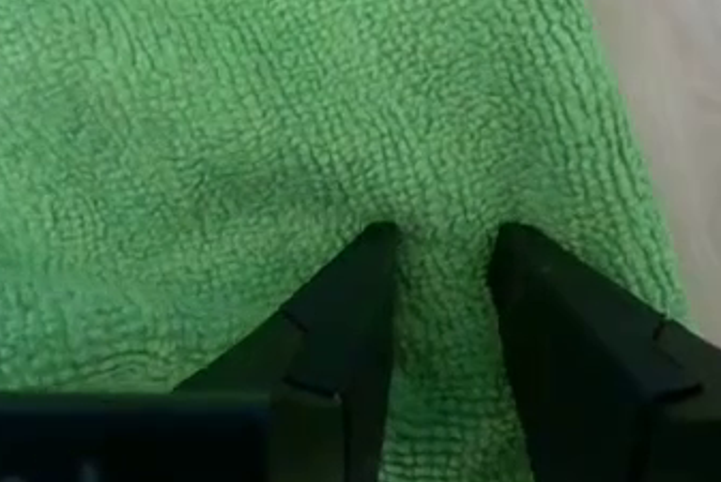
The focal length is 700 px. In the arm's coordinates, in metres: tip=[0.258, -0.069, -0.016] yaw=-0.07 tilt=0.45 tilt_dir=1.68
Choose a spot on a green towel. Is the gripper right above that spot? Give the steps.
Green towel: at (441, 206)
Where the gripper would land: (448, 265)
Offset right in the picture ≈ -0.002 m
Offset up in the picture ≈ 0.009 m
Picture right, in the arm's axes = (cos(yaw), sin(yaw)) = (cos(-0.07), sin(-0.07)) = (0.998, -0.070)
Picture up, in the arm's axes = (-sin(yaw), cos(yaw)) = (0.070, 0.998)
Move = offset right × picture right + offset up × picture up = -0.002 × (0.998, -0.070) + 0.009 × (0.070, 0.998) = (-0.001, 0.009) m
Target = tip + move = (0.258, -0.069) + (-0.001, 0.009) = (0.257, -0.060) m
Length of the move = √((-0.001)² + 0.009²) = 0.009 m
Lined up (within 0.02 m)? 0.009 < 0.02, so yes
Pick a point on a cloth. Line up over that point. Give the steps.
Cloth: at (229, 31)
Where the gripper would land: (448, 265)
Offset right in the picture ≈ -0.034 m
Offset up in the picture ≈ 0.037 m
Picture right, in the arm's axes = (cos(yaw), sin(yaw)) = (cos(-0.07), sin(-0.07)) = (0.998, -0.070)
Picture up, in the arm's axes = (-sin(yaw), cos(yaw)) = (0.070, 0.998)
Move = offset right × picture right + offset up × picture up = -0.034 × (0.998, -0.070) + 0.037 × (0.070, 0.998) = (-0.031, 0.039) m
Target = tip + move = (0.258, -0.069) + (-0.031, 0.039) = (0.227, -0.030) m
Length of the move = √((-0.031)² + 0.039²) = 0.050 m
Lined up before moving (within 0.02 m)? 0.050 ≥ 0.02, so no
